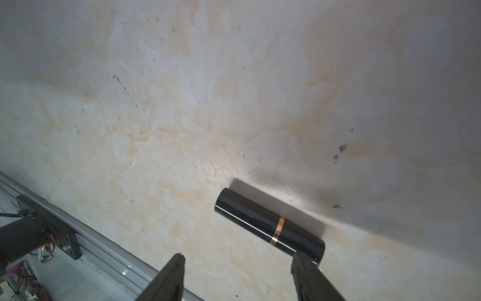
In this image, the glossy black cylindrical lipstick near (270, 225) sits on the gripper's right.
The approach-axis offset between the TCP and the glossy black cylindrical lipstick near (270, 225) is 0.9 in.
